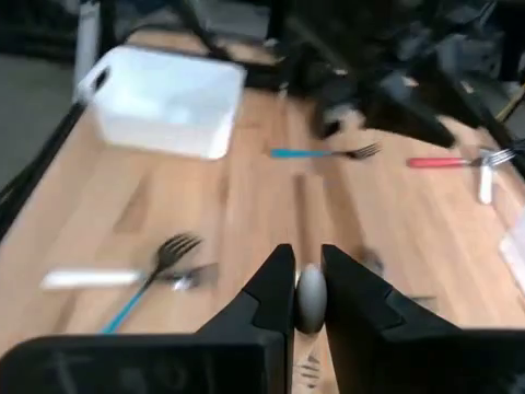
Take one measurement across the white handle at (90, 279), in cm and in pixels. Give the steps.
Physical size ≈ 8.9 cm
Edges: (43, 279), (139, 279)
Apparent size = 139 - 43 = 96 px
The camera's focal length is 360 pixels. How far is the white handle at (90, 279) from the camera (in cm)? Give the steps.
Distance = focal length × physical size / apparent size = 360 × 8.9 / 96 = 33.4 cm
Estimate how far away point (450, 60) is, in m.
0.301
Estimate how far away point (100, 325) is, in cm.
32.2
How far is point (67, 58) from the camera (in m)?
0.645
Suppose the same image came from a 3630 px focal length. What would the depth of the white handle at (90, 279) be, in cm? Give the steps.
Distance = focal length × physical size / apparent size = 3630 × 8.9 / 96 = 336.5 cm
